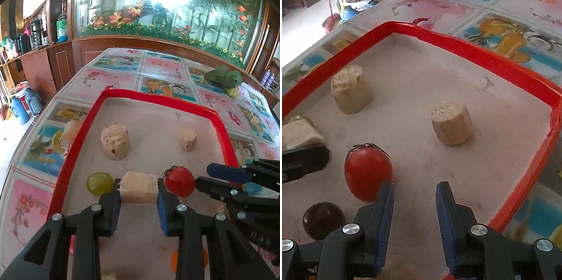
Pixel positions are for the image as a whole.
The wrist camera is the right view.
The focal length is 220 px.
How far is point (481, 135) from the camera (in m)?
0.150
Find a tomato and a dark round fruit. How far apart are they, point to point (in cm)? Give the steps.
Tomato: at (368, 173), depth: about 12.4 cm
Dark round fruit: at (323, 219), depth: about 11.4 cm
Offset in the image plane: about 3.8 cm
Depth offset = 12.4 - 11.4 = 1.0 cm
Distance = sqrt(offset in the image plane^2 + depth offset^2) = sqrt(3.8^2 + 1.0^2) = 3.9 cm
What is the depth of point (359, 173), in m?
0.125
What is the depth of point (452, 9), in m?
0.271
